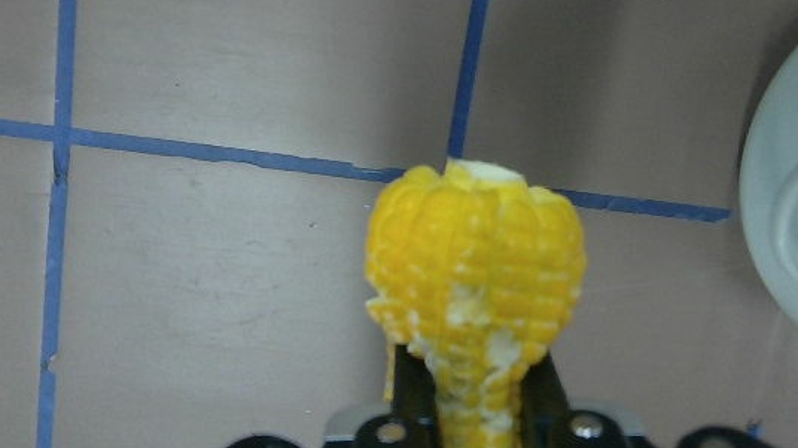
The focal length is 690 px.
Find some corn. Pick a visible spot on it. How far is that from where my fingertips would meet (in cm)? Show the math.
Where the fingertips would meet: pixel (467, 373), depth ~ 16.0 cm
Corn: pixel (474, 250), depth ~ 13.3 cm
Forward = object depth - fingertip depth = 13.3 - 16.0 = -2.7 cm
Right of the fingertips ~ -0.1 cm
Down from the fingertips ~ -3.3 cm
Total distance = sqrt(forward**2 + right**2 + down**2) = sqrt((-2.7)**2 + (-0.1)**2 + (-3.3)**2) = 4.3 cm
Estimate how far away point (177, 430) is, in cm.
47.7
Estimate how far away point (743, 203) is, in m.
0.411
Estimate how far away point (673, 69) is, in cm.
43.8
